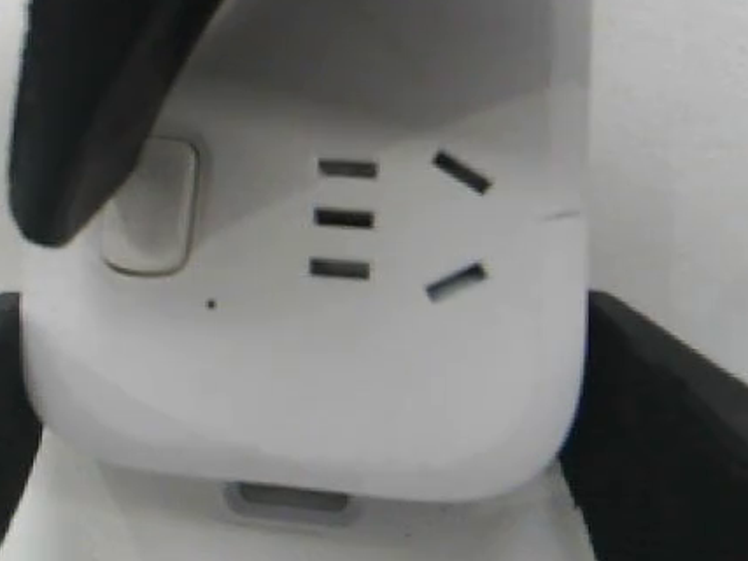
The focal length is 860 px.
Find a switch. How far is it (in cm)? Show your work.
Position in the image: (149, 216)
Opposite edges: (143, 273), (155, 139)
Span in pixels = √((155 − 143)² + (273 − 139)²) = 135 px
Physical span ≈ 1.7 cm
Depth = focal length × physical span / span in pixels = 860 × 1.7 / 135 = 10.8 cm
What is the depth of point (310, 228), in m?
0.106
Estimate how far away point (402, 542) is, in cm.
12.7
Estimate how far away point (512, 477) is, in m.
0.099
